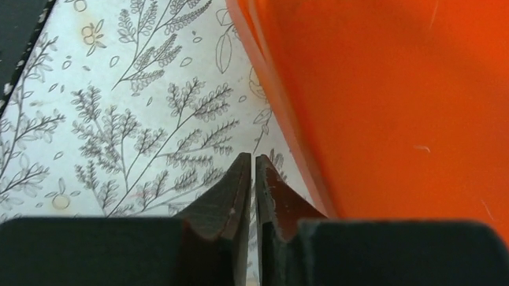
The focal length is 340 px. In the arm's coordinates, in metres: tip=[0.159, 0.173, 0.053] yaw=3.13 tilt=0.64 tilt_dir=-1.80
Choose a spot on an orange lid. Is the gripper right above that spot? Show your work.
Orange lid: pixel (410, 25)
Going straight down, the gripper lands at: (239, 129)
Offset right in the picture ~ 0.058 m
Offset up in the picture ~ 0.057 m
Picture right, in the arm's axes = (cos(yaw), sin(yaw)) = (cos(3.13), sin(3.13)) = (-1.000, 0.012)
Picture up, in the arm's axes = (-sin(yaw), cos(yaw)) = (-0.012, -1.000)
Move = offset right * picture right + offset up * picture up = 0.058 * (-1.000, 0.012) + 0.057 * (-0.012, -1.000) = (-0.059, -0.056) m
New position = tip + move = (0.159, 0.173) + (-0.059, -0.056) = (0.100, 0.117) m
Distance to move = sqrt((-0.059)**2 + (-0.056)**2) = 0.081 m
Lined up (within 0.02 m)? 0.081 >= 0.02, so no
